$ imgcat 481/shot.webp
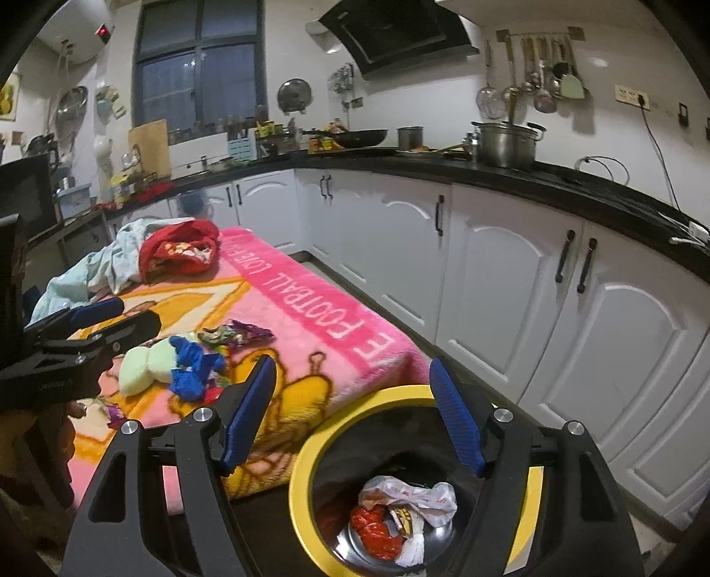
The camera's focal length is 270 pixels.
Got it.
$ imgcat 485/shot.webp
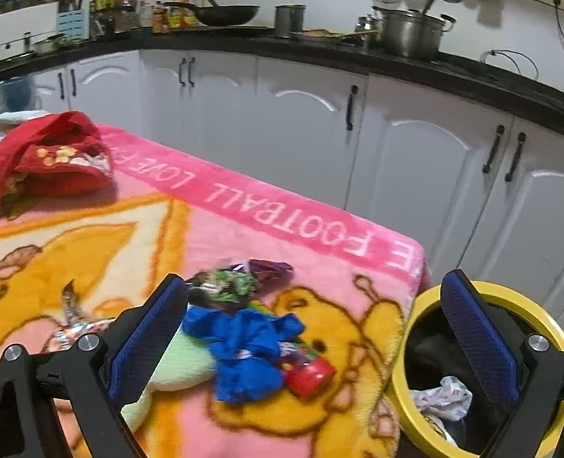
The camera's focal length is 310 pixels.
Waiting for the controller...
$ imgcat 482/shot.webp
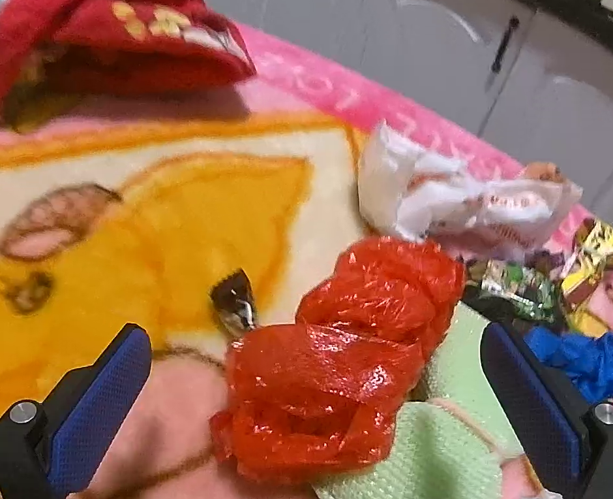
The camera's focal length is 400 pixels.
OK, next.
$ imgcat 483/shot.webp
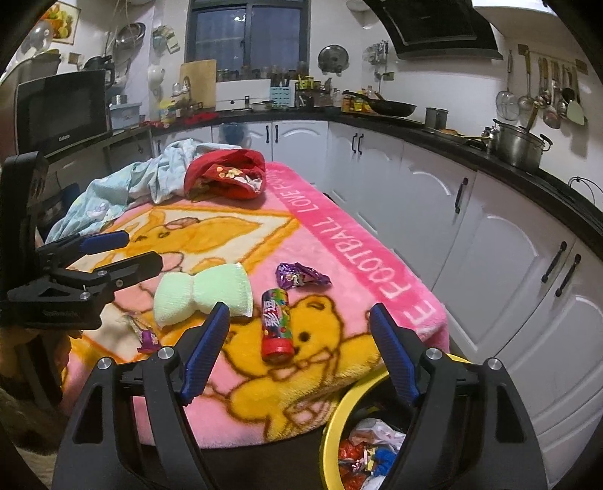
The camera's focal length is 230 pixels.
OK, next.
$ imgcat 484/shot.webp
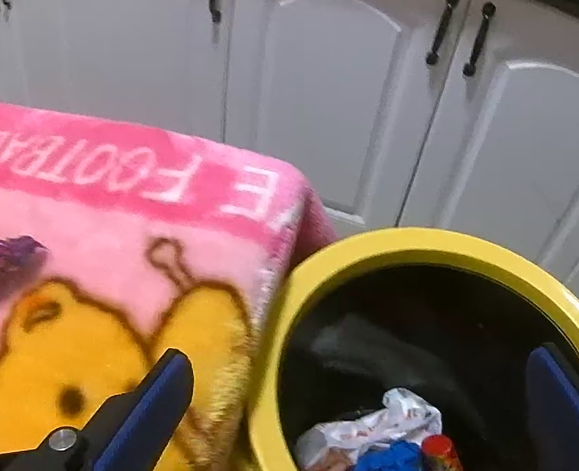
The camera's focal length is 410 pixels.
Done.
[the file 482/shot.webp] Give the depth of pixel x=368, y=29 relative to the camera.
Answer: 85.6 centimetres
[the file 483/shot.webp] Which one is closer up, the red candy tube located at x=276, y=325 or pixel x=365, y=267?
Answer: the red candy tube located at x=276, y=325
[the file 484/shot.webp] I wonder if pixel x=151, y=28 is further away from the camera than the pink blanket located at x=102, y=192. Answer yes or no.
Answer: yes
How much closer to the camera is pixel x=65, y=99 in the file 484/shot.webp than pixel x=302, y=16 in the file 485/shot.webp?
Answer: 17.2 centimetres
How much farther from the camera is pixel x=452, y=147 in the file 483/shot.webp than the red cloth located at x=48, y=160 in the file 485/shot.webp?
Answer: 26.4 centimetres
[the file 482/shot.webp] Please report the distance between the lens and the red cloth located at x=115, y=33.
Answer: 22.6 centimetres
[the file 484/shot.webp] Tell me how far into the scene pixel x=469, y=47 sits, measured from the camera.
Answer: 54.6 centimetres
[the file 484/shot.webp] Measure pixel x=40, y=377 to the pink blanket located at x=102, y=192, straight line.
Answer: 12.8 centimetres
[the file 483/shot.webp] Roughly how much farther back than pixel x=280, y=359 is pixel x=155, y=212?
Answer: 28.0 centimetres
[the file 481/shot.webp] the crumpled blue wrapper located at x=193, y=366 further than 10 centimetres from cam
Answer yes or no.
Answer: yes
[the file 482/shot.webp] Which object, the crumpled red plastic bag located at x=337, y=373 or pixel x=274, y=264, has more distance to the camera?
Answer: pixel x=274, y=264
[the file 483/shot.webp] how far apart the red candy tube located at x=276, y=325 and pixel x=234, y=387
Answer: 8.1 centimetres
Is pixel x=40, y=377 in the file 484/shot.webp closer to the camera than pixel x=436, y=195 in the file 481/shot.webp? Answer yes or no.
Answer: yes
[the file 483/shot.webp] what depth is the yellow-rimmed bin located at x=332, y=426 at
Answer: 19.6 centimetres
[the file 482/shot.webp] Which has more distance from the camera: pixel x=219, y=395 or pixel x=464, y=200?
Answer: pixel x=464, y=200
